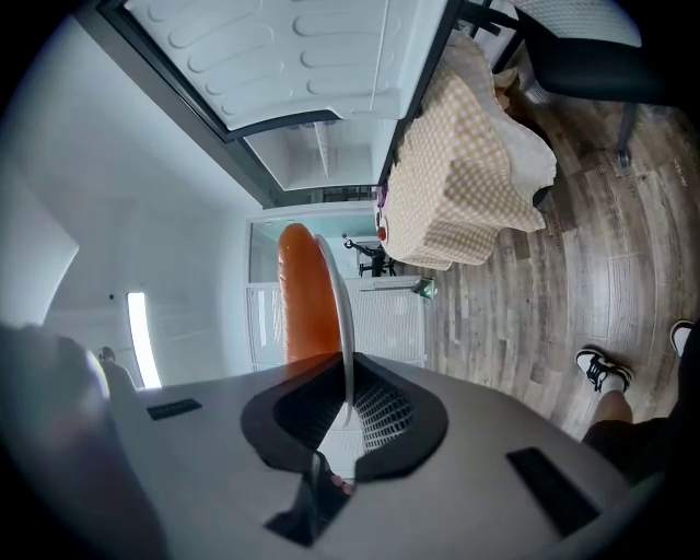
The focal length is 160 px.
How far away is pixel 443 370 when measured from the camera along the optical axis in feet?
4.685

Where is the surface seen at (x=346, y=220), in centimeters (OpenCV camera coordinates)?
(-7.6, -76.0, 220.0)

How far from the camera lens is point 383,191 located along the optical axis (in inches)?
25.99

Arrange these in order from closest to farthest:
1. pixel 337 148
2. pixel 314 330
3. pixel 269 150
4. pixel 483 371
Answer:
pixel 314 330 < pixel 269 150 < pixel 337 148 < pixel 483 371

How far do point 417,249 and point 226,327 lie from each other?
2.534m

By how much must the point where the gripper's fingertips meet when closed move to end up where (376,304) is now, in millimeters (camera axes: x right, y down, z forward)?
(302, 288, 1805)

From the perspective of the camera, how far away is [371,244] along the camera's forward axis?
329.3 cm

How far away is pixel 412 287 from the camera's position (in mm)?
1867

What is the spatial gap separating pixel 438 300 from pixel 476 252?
4.349 ft

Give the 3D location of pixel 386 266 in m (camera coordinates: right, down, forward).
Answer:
(0.621, -0.167, 2.891)

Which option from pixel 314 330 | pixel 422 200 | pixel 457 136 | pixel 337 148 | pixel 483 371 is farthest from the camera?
pixel 483 371

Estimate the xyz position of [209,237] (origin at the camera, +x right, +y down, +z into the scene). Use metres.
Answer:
(-2.104, -0.559, 1.967)

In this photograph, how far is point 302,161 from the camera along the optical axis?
0.609m

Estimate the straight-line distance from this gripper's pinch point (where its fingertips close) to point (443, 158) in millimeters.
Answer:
350

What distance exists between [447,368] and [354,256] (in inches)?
93.84

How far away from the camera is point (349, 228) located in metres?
2.502

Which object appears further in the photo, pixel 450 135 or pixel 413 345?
pixel 413 345

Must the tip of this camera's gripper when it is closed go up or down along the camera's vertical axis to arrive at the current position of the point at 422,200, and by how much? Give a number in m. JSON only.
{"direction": "up", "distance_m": 0.231}

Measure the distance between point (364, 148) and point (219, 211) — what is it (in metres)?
2.466

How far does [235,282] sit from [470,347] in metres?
2.676

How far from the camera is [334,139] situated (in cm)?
56.5

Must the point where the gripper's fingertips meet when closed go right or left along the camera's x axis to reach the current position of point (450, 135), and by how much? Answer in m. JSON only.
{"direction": "right", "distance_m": 0.176}

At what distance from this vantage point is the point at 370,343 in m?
1.881

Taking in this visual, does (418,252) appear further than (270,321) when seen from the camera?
No

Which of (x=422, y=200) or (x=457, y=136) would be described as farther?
(x=422, y=200)

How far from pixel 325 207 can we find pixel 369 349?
1.852m

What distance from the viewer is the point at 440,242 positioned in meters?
0.399
